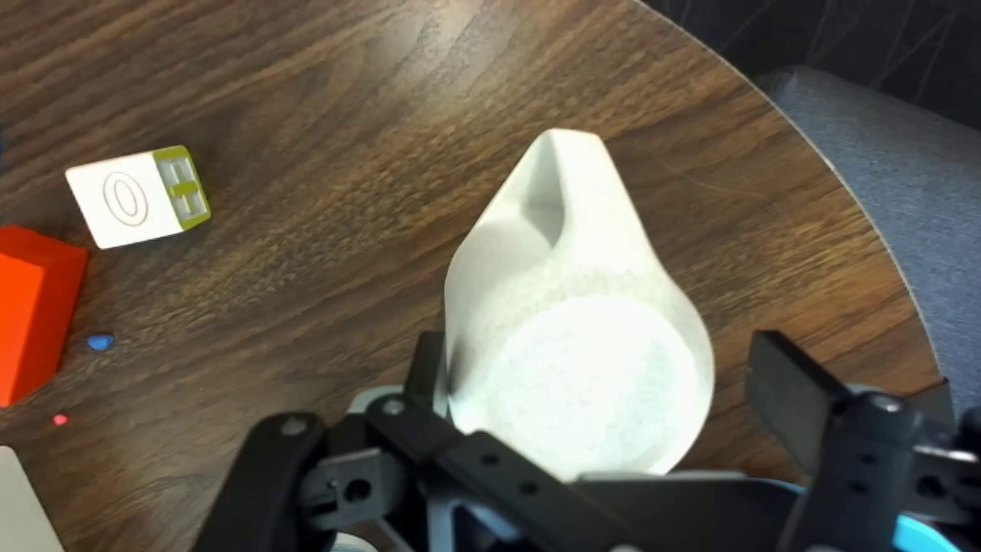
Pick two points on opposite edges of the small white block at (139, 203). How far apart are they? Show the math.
Real size ≈ 3.1 cm
Opposite edges: (129, 155), (147, 240)
Apparent size = sqrt((147 - 129)^2 + (240 - 155)^2) = 87 px
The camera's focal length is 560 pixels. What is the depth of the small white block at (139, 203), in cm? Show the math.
Distance = focal length * real size / apparent size = 560 * 3.1 / 87 = 20.0 cm
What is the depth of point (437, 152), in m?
0.241
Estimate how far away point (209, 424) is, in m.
0.266
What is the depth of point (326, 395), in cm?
26.8
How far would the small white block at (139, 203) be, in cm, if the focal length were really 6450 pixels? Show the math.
Distance = focal length * real size / apparent size = 6450 * 3.1 / 87 = 229.8 cm
